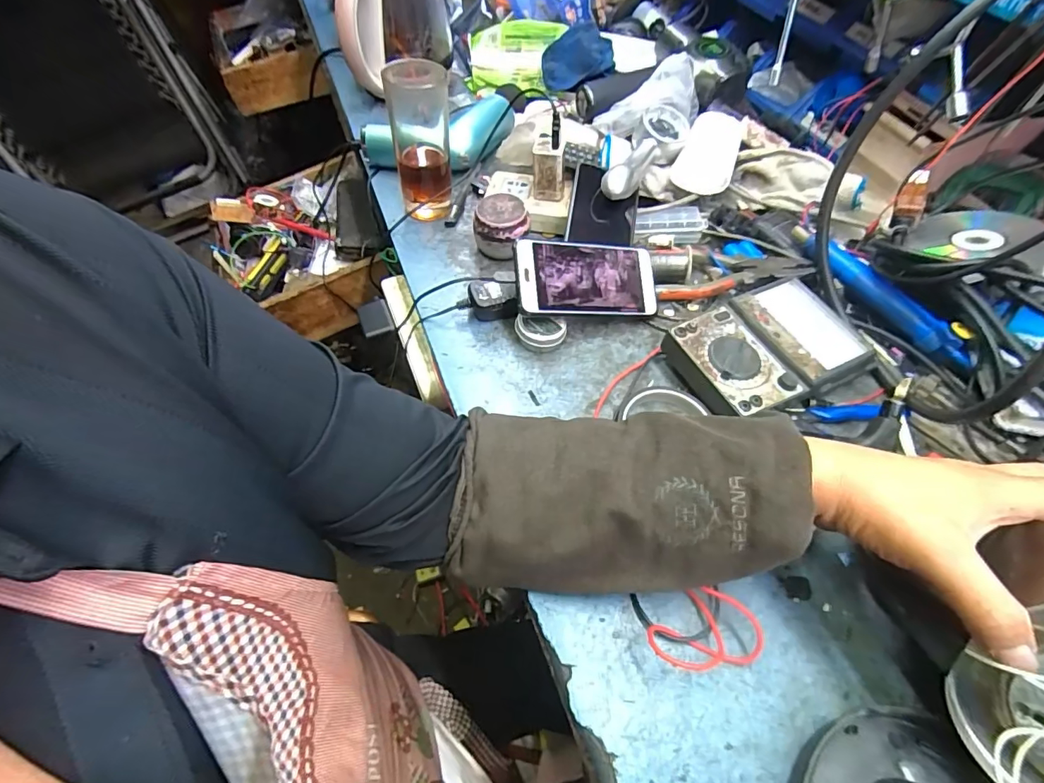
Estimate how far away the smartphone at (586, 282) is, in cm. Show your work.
Edge pixels: (515, 277), (654, 279)
Real span across the line of sight ≈ 14.0 cm
Apparent span = sqrt((654 - 515)^2 + (279 - 277)^2) = 139 px
Focal length ≈ 480 px
Distance = focal length * real span / apparent span = 480 * 14.0 / 139 = 48.3 cm
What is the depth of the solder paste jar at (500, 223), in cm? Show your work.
Edge pixels: (500, 192), (500, 260)
Real span across the line of sight ≈ 7.7 cm
Apparent span = 260 - 192 = 68 px
Distance = focal length * real span / apparent span = 480 * 7.7 / 68 = 54.4 cm
